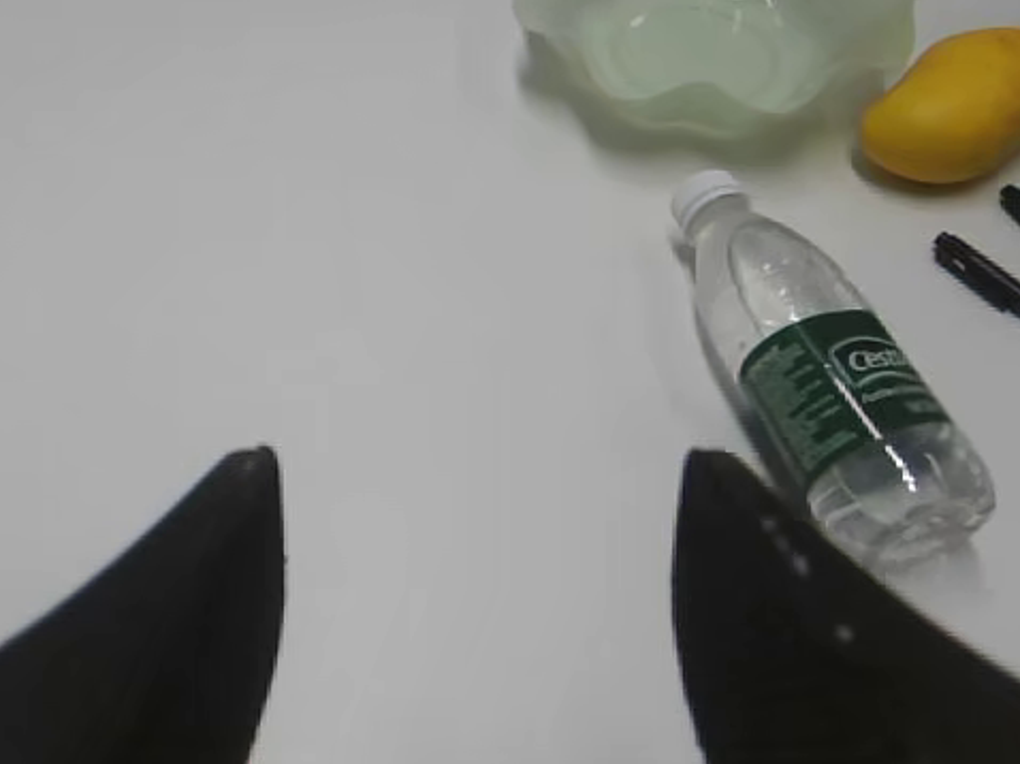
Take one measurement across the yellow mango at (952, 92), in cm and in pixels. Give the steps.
Real size ≈ 6.0 cm
Endpoints: (920, 60), (1012, 152)
Size in the image = √((1012 − 920)² + (152 − 60)²) = 130 px
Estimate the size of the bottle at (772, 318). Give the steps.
Real size ≈ 18.0 cm
Endpoints: (679, 192), (942, 547)
Size in the image = √((942 − 679)² + (547 − 192)²) = 442 px
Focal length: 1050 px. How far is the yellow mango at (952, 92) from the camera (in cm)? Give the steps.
Depth = focal length × real size ÷ size in the image = 1050 × 6.0 ÷ 130 = 48.5 cm
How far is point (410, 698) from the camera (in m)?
0.34
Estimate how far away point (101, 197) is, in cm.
50.2
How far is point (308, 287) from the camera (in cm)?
46.4
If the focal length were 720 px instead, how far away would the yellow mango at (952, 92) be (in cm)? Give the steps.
Depth = focal length × real size ÷ size in the image = 720 × 6.0 ÷ 130 = 33.2 cm
